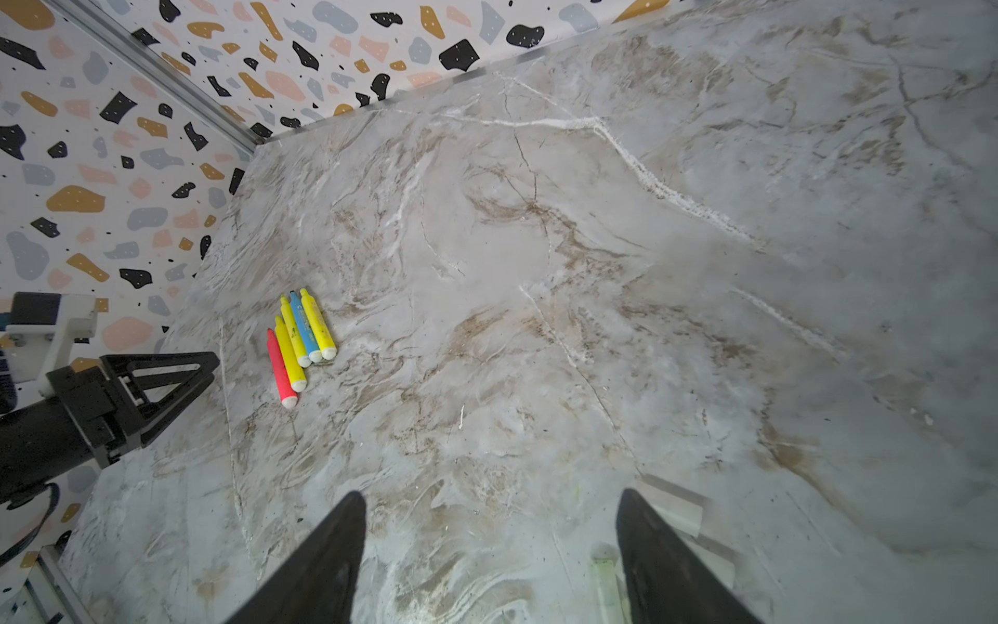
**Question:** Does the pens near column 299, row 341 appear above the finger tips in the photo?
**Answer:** Yes.

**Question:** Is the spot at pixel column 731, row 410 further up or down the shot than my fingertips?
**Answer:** The spot at pixel column 731, row 410 is further up in the shot.

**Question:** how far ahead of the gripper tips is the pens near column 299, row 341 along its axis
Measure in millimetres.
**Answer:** 292 millimetres more.

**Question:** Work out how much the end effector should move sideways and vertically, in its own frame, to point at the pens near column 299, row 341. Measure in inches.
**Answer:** It's 8.7 inches left and 5.1 inches down.

